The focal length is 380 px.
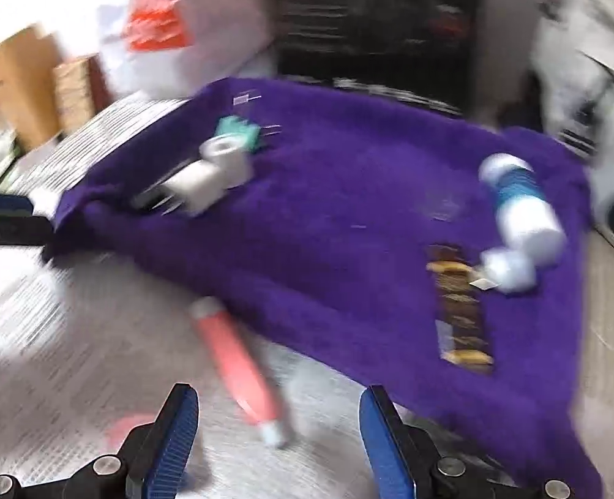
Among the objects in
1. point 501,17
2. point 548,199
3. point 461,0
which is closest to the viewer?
point 548,199

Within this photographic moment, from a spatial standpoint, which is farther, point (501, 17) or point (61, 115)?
point (61, 115)

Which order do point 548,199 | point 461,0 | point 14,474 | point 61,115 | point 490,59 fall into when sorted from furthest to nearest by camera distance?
point 61,115 → point 490,59 → point 461,0 → point 548,199 → point 14,474

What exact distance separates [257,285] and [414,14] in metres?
0.286

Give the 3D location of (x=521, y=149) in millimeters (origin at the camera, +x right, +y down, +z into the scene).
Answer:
(164, -81, 249)

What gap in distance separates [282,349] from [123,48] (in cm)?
39.4

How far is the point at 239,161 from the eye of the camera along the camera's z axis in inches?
10.47

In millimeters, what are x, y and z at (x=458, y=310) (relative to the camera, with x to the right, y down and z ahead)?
(78, 29, 181)

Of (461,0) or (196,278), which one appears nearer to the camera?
(196,278)

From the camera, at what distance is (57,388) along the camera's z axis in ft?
0.558

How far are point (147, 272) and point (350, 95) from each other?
21.8 centimetres

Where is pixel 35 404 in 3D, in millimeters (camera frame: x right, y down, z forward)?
(-156, 85, 161)

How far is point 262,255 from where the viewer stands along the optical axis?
22.6cm

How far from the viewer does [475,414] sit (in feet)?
0.448

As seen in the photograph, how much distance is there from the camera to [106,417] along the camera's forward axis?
16.0 cm

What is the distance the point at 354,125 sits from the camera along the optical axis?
0.310 meters

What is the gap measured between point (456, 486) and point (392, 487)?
0.058 ft

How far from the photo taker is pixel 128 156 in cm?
27.6

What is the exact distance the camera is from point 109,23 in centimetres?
35.4

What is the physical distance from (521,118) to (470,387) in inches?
12.41

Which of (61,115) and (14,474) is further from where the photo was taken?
(61,115)

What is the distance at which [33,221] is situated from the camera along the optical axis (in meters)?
0.161

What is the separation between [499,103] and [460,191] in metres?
0.213
